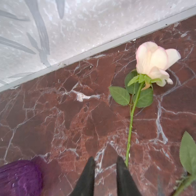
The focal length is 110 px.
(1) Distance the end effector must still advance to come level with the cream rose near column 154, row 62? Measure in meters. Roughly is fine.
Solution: Roughly 0.14 meters.
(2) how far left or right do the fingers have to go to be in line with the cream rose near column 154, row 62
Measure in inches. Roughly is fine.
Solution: Approximately 4 inches right.
